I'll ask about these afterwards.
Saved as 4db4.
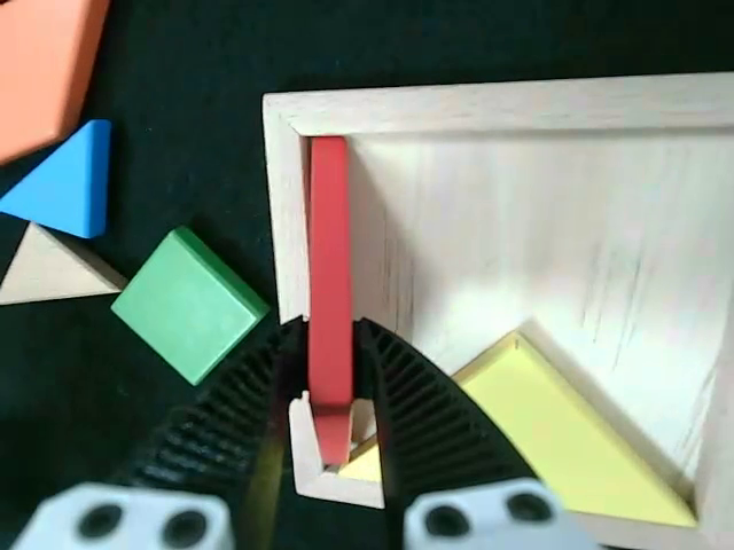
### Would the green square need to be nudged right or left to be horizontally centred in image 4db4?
right

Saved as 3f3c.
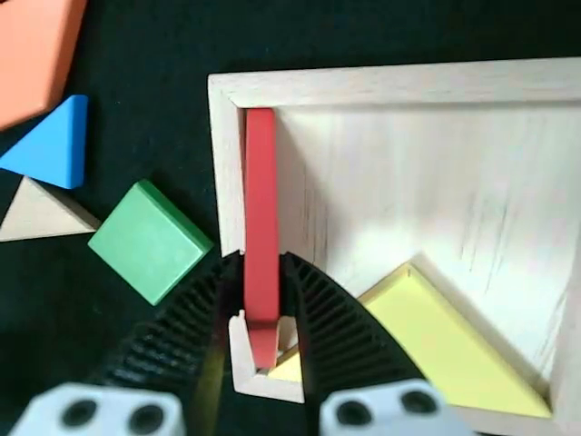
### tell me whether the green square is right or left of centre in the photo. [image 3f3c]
left

